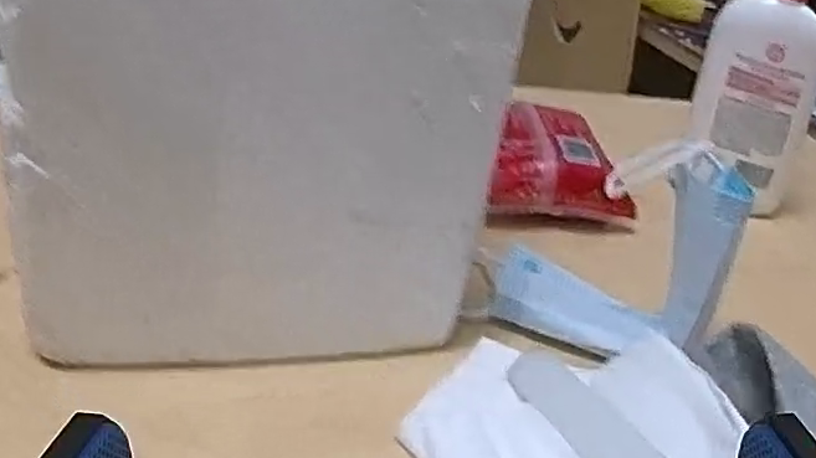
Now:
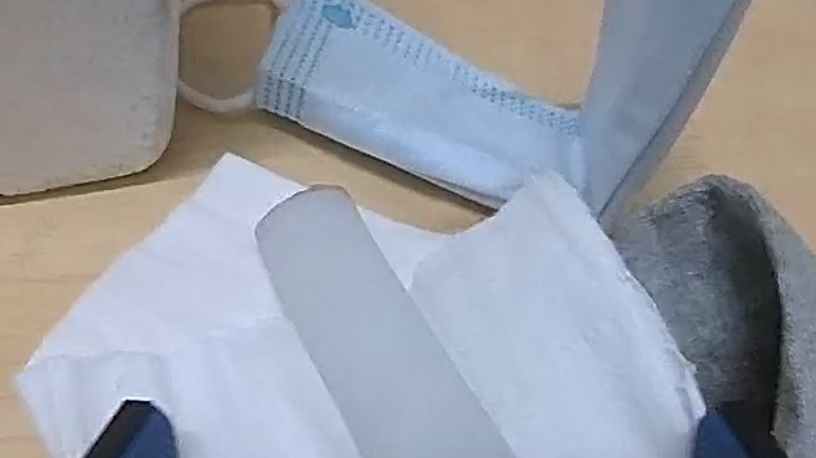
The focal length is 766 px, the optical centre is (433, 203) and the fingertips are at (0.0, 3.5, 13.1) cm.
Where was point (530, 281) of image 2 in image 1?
[649, 376]
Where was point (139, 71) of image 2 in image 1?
[453, 288]
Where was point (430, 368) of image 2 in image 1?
[607, 416]
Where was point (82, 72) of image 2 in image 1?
[421, 286]
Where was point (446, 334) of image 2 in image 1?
[613, 402]
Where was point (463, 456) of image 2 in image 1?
[628, 448]
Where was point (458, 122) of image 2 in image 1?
[603, 320]
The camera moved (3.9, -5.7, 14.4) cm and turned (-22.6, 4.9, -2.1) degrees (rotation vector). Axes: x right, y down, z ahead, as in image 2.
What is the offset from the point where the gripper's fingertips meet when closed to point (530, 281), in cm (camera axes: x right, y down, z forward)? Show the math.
In image 1: (649, 376)
Lens distortion: too large to triangulate
Depth by eye ≈ 13.8 cm
Right of the camera = (x − centre x) × depth ÷ focal length = (530 − 433) × 13.8 ÷ 766 = 1.7 cm
Down from the camera = (y − centre y) × depth ÷ focal length = (281 − 203) × 13.8 ÷ 766 = 1.4 cm
Offset = (right, down, depth) − fingertips = (1.7, 1.4, 13.8) − (0.0, 3.5, 13.1) = (1.7, -2.1, 0.7) cm
Would closing now pinch that exact spot? no
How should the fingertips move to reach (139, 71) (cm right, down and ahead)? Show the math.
In image 1: (453, 288)
Lens distortion: significant, but it mostly cancels in the depth
With the camera's turn undone = (453, 288) rotated by (22.6, -4.9, 2.1) degrees = (389, -21)
Disparity in x = 389 − 139 = 250 px
Pixels from centre = 389 − 433 = -44 px
Depth = (focal length × move right − pixels from centre × move ahead) ÷ disparity = (766 × 3.9 − (-44) × 14.4) ÷ 250 = (2987.4 − (-633.6)) ÷ 250 = 3621 ÷ 250 = 14.5 cm
Right of the camera ≈ -5.9 cm
Down from the camera ≈ -2.7 cm
Offset = (right, down, depth) − fingertips = (-5.9, -2.7, 14.5) − (0.0, 3.5, 13.1) = (-5.9, -6.2, 1.4) cm
Would closing now pinch that exact spot? no
